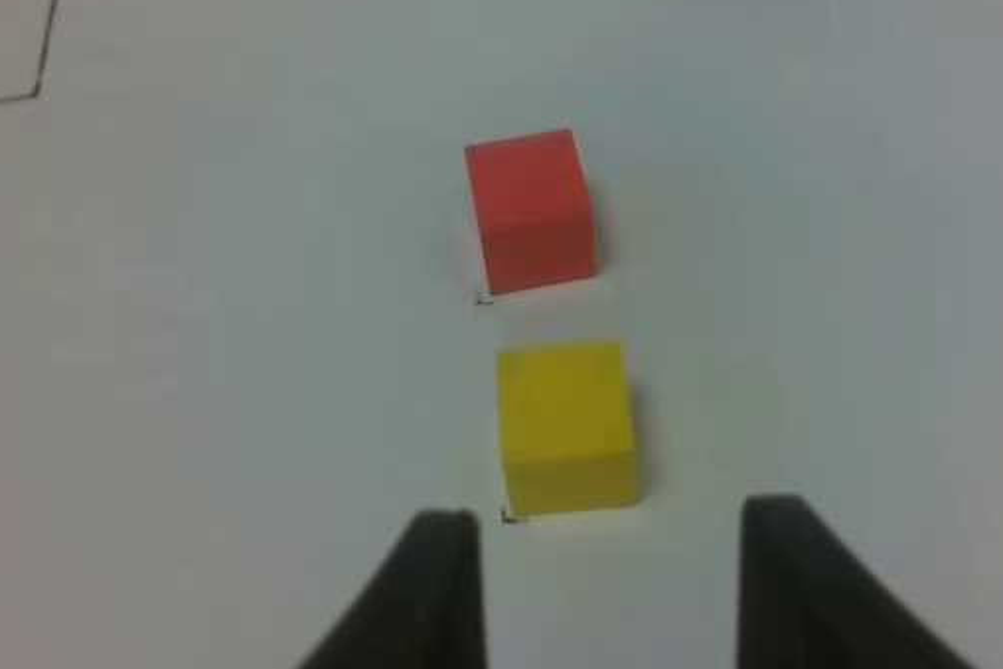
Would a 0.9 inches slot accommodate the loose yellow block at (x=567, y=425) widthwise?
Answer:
no
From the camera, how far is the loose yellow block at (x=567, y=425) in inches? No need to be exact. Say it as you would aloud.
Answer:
fourteen inches
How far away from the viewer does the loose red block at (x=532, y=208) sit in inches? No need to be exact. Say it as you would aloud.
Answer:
sixteen inches
